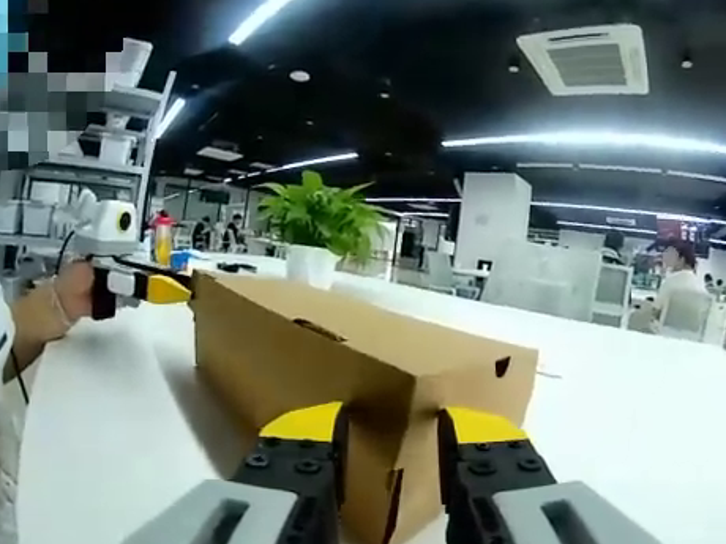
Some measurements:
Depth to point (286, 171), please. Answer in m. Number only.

5.532

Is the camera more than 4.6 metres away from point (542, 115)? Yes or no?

no

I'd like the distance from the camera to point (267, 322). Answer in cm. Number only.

18.0

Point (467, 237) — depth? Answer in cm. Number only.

536.1

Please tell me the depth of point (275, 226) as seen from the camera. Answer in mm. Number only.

923

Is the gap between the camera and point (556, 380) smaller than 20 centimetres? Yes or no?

no

